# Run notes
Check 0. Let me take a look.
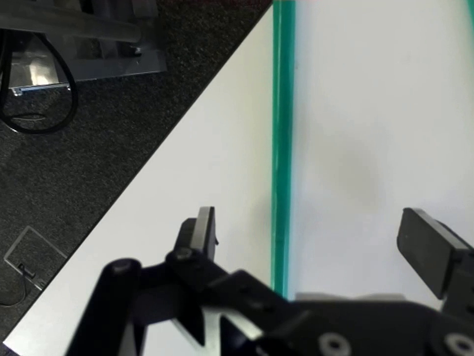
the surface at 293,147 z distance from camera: 160 millimetres
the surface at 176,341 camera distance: 213 millimetres
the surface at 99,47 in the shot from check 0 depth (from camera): 816 millimetres
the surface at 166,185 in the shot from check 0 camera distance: 178 millimetres
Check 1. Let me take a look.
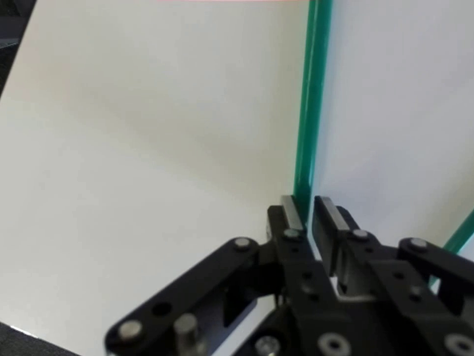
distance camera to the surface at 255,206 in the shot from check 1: 174 millimetres
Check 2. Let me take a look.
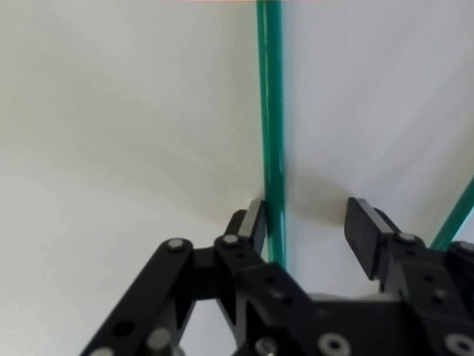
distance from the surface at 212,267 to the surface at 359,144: 85 millimetres
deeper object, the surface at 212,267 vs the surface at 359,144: The surface at 359,144
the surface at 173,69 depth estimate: 133 millimetres
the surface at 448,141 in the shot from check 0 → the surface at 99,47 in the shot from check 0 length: 847 millimetres
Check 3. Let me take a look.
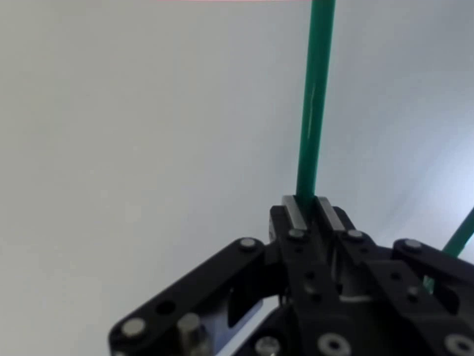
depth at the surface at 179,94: 167 millimetres
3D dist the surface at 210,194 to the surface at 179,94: 66 millimetres
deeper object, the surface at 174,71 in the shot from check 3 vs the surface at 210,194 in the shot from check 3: The surface at 210,194 in the shot from check 3
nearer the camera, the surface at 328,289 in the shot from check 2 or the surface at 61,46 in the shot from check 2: The surface at 61,46 in the shot from check 2
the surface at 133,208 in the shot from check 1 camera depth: 176 millimetres
